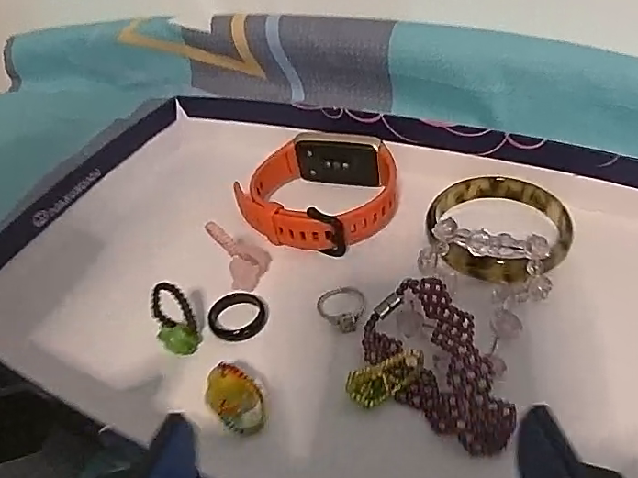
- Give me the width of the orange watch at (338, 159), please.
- approximately 2.6 inches
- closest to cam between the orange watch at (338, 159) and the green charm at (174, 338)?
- the green charm
